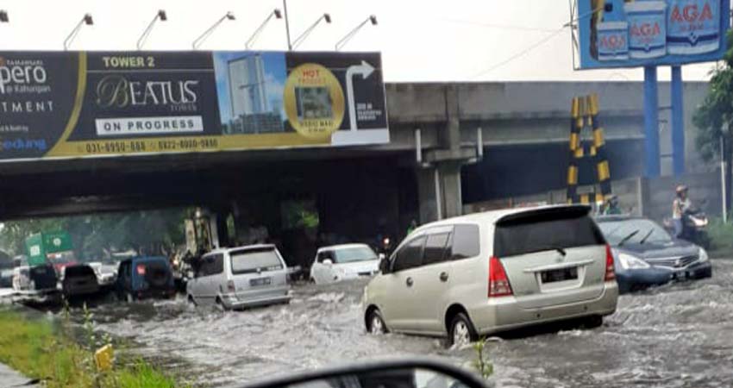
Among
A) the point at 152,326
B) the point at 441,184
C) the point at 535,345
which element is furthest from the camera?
the point at 441,184

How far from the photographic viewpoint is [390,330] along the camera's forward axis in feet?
37.5

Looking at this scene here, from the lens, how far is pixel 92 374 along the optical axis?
7.35 meters

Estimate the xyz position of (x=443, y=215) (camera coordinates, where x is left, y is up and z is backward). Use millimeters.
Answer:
(-3029, -829, -33844)

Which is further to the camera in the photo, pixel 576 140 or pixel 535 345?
pixel 576 140

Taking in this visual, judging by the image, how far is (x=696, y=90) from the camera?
37.3 meters

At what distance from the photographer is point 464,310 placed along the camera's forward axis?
9.57 m

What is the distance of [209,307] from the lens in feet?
63.9

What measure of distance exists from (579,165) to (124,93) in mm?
15755

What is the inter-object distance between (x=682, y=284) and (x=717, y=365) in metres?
5.73

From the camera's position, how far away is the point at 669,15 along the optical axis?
28.7 metres

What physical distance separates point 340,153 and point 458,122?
474 centimetres

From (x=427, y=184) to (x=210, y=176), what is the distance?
9.36 m

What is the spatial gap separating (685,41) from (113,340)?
22237 millimetres

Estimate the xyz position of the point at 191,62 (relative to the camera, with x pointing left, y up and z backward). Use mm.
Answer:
(5638, 4246, -27844)

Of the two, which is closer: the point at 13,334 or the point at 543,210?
the point at 543,210

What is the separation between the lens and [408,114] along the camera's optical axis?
32.0m

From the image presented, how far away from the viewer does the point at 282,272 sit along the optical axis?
18.9m

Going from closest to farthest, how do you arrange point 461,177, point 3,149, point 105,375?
point 105,375
point 3,149
point 461,177

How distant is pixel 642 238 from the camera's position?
14078mm

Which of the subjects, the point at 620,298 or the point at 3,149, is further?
the point at 3,149

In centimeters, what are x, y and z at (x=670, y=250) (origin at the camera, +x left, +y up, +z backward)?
(-475, -88, -1348)

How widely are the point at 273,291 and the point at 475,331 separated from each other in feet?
32.4
